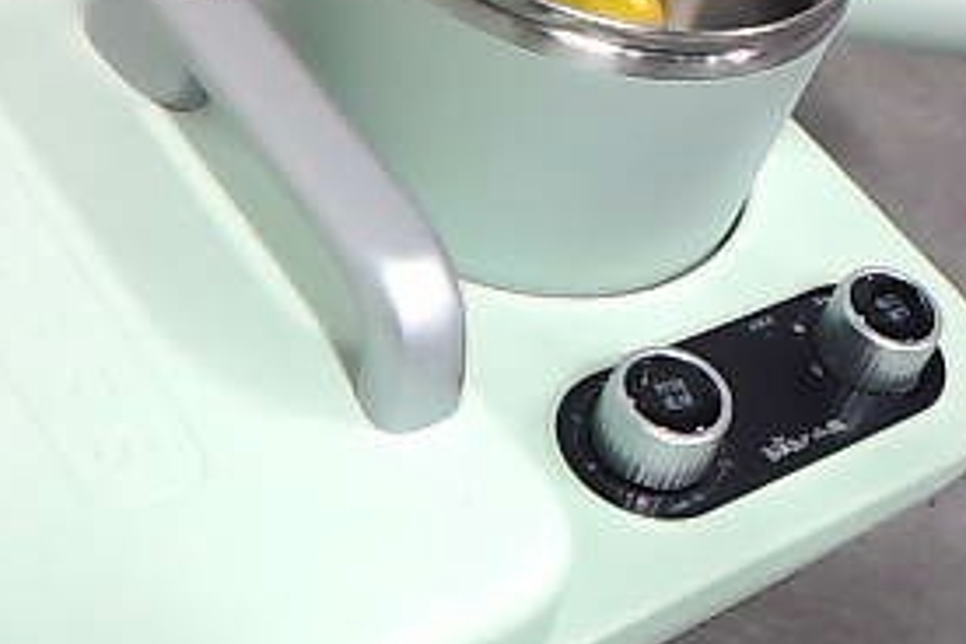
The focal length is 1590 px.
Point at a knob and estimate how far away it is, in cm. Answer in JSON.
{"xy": [663, 400], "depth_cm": 40.9}
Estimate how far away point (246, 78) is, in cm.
35.8
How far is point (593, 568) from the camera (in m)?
0.387
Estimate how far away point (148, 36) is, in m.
0.376
